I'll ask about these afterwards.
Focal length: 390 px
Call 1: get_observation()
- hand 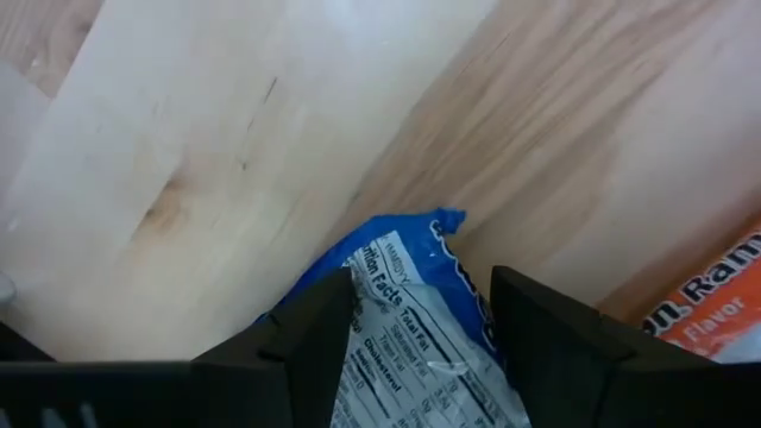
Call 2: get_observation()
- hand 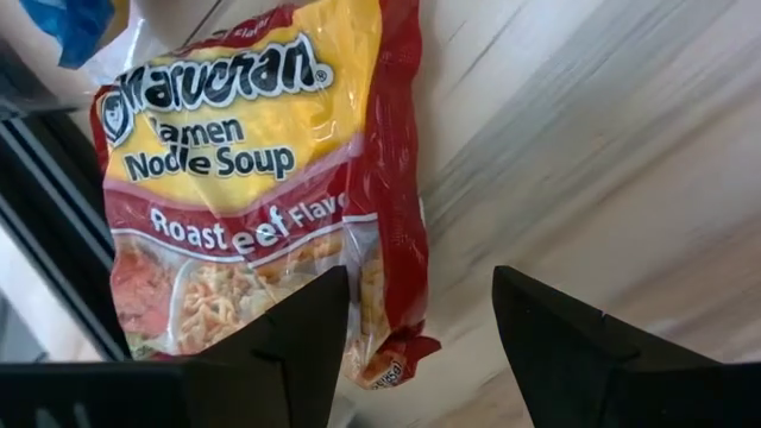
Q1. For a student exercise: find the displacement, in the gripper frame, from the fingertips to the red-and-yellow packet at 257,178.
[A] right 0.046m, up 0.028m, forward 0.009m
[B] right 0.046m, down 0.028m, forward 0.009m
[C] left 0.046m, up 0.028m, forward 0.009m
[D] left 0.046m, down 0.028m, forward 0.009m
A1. C

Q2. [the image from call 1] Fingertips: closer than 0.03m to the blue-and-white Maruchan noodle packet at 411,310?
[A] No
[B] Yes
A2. B

